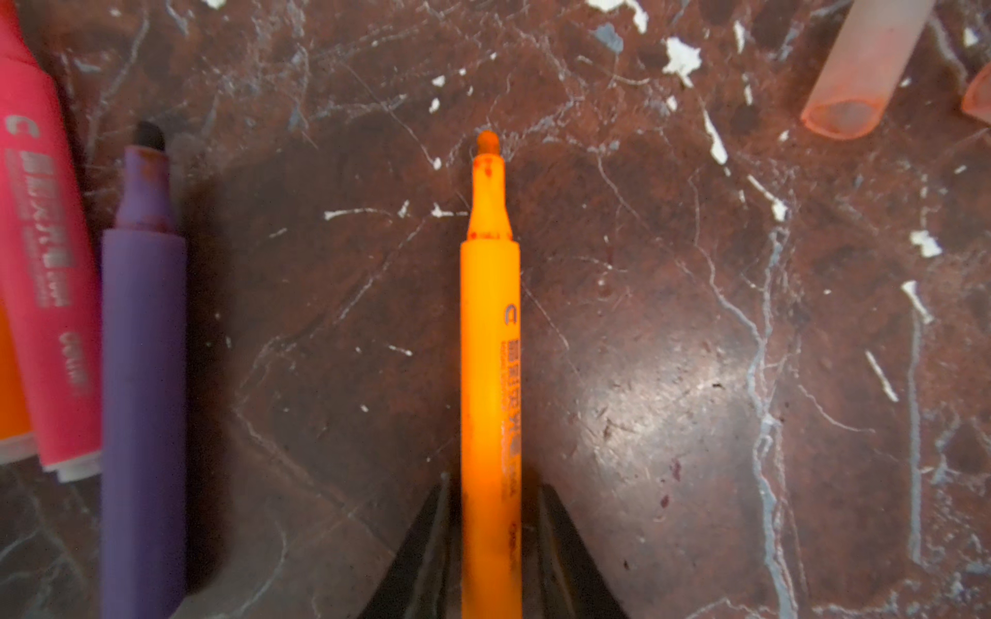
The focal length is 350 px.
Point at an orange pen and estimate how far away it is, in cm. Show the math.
Pixel: (489, 375)
Edges: (460, 374), (521, 374)
Size in the image = 521 − 460 = 61 px
Actual size ≈ 1.5 cm
Distance from the camera = focal length × actual size ÷ size in the image = 350 × 1.5 ÷ 61 = 8.6 cm
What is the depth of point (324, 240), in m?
0.096
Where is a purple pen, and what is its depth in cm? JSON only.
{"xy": [142, 401], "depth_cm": 8.7}
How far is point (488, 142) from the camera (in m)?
0.093
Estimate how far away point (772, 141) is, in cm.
9.4
